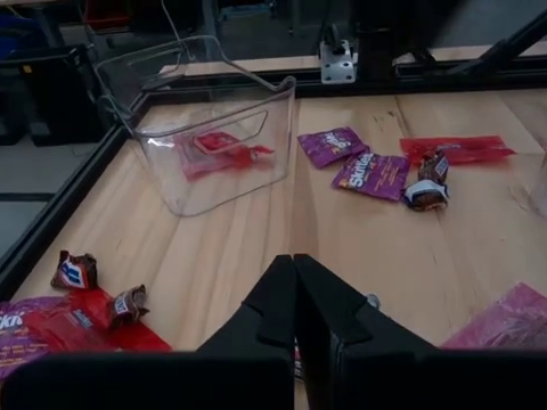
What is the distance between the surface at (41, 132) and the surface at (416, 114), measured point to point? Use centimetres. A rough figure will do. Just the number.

239

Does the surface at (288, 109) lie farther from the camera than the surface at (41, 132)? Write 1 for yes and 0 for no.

0

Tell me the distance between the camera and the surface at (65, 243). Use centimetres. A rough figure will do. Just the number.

37

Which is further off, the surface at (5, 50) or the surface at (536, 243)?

surface at (5, 50)

